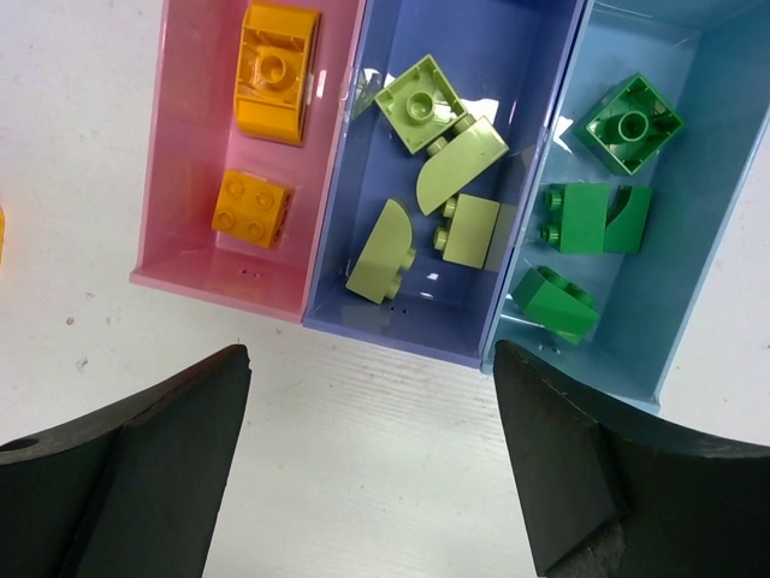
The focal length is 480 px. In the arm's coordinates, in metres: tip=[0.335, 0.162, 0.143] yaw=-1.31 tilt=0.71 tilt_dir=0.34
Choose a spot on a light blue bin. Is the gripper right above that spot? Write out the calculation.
Light blue bin: at (702, 51)
Going straight down, the gripper lands at: (386, 313)
Gap right in the picture ≈ 0.145 m
Gap up in the picture ≈ 0.116 m
Picture right, in the arm's axes = (cos(yaw), sin(yaw)) = (cos(-1.31), sin(-1.31)) = (0.258, -0.966)
Picture up, in the arm's axes = (-sin(yaw), cos(yaw)) = (0.966, 0.258)
Move = gap right × picture right + gap up × picture up = 0.145 × (0.258, -0.966) + 0.116 × (0.966, 0.258) = (0.149, -0.110) m
Target = tip + move = (0.335, 0.162) + (0.149, -0.110) = (0.484, 0.052) m
Distance to move = √(0.149² + (-0.110)²) = 0.185 m
Lined up (within 0.02 m)? 0.185 ≥ 0.02, so no
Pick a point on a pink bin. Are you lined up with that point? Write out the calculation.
Pink bin: at (188, 259)
Going straight down, the gripper lands at: (386, 313)
Gap right in the picture ≈ -0.095 m
Gap up in the picture ≈ 0.022 m
Picture right, in the arm's axes = (cos(yaw), sin(yaw)) = (cos(-1.31), sin(-1.31)) = (0.258, -0.966)
Picture up, in the arm's axes = (-sin(yaw), cos(yaw)) = (0.966, 0.258)
Move = gap right × picture right + gap up × picture up = -0.095 × (0.258, -0.966) + 0.022 × (0.966, 0.258) = (-0.003, 0.097) m
Target = tip + move = (0.335, 0.162) + (-0.003, 0.097) = (0.332, 0.259) m
Distance to move = √((-0.003)² + 0.097²) = 0.097 m
Lined up (within 0.02 m)? 0.097 ≥ 0.02, so no
